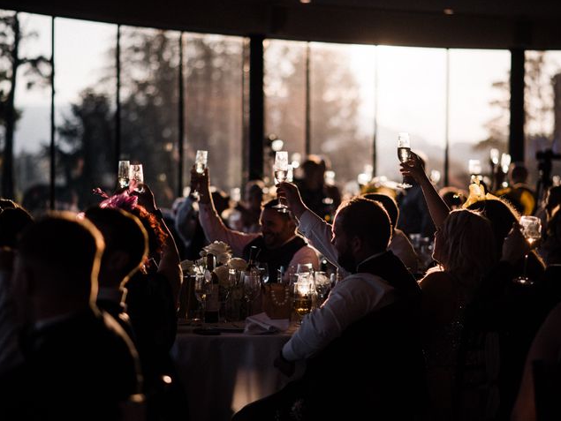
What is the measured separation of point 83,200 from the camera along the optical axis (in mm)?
13626

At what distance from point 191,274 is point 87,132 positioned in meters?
8.83

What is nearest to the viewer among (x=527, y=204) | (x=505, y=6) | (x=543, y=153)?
(x=527, y=204)

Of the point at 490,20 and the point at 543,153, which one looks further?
the point at 490,20

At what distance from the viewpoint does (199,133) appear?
1436 cm

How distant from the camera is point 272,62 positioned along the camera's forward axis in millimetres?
13772

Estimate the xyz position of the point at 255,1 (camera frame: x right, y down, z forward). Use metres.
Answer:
(-0.35, -2.99, 12.55)

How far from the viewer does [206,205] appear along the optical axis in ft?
20.5

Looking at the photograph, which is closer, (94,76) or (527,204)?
(527,204)

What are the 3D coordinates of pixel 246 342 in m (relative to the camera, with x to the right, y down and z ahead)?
(-0.17, 0.65, 4.32)

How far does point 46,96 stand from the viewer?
12.4 m

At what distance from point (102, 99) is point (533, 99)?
23.3 ft

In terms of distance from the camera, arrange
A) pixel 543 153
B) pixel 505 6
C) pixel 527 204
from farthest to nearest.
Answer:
1. pixel 505 6
2. pixel 543 153
3. pixel 527 204

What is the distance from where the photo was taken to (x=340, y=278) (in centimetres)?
503

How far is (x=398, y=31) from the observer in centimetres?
1360

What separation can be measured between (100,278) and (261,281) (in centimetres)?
220

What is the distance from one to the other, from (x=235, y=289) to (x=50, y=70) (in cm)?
843

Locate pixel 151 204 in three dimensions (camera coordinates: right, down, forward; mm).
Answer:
(-663, -32, 4520)

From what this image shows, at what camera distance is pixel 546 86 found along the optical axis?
48.8 ft

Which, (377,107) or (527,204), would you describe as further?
(377,107)

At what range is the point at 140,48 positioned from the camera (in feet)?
43.7

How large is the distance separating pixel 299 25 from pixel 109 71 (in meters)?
2.92

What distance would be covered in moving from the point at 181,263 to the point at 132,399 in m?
3.01
